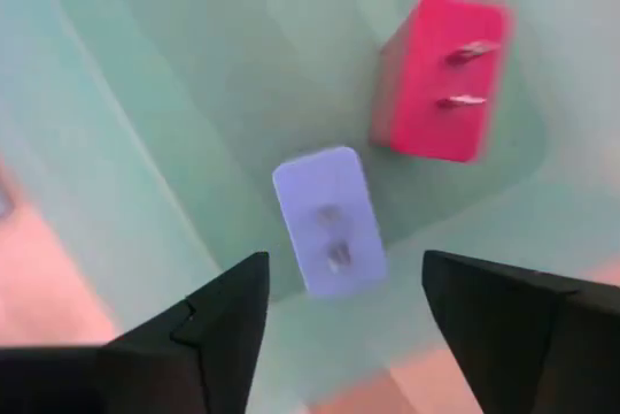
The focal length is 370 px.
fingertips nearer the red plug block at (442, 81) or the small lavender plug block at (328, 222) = The small lavender plug block.
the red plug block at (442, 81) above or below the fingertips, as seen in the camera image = Above.
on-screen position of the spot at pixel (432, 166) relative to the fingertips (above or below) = Above.
